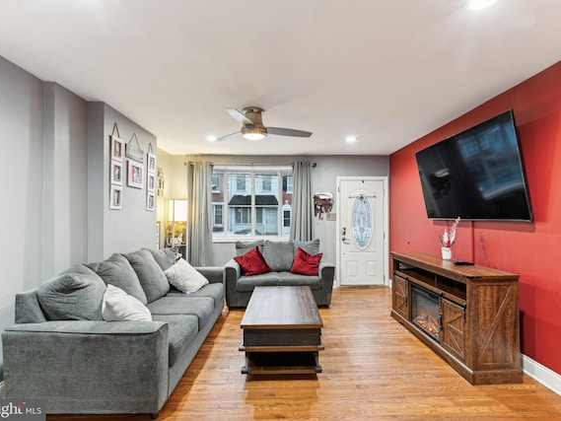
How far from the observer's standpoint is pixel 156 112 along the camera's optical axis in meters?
3.58

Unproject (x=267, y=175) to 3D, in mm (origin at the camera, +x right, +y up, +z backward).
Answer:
(-251, 727, -6239)

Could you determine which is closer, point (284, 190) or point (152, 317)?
point (152, 317)

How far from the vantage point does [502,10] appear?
5.55 feet

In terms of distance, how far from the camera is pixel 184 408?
223cm

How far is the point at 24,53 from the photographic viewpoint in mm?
2333

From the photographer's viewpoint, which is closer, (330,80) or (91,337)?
(91,337)

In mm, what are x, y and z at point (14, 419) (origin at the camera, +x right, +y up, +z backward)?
(-1694, -1334, -2011)

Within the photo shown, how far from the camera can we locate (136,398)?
2054mm

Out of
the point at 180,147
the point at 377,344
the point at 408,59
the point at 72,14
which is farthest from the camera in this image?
the point at 180,147

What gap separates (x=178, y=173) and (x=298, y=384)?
15.4 feet

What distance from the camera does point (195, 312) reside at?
2.96 m

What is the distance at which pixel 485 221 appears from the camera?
3120 mm

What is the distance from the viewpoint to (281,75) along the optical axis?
8.41 ft

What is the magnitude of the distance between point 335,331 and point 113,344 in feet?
7.91

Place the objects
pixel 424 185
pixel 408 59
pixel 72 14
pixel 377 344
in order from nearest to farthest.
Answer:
pixel 72 14
pixel 408 59
pixel 377 344
pixel 424 185

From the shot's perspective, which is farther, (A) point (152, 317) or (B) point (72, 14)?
(A) point (152, 317)

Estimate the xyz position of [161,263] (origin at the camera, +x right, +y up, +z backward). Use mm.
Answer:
(-1476, -663, -3843)

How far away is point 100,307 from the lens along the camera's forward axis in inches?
95.6

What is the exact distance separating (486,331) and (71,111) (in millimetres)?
4323

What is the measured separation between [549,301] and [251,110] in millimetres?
3234

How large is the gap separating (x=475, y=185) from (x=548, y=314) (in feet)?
4.20

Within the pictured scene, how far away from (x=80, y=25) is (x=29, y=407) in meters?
2.47
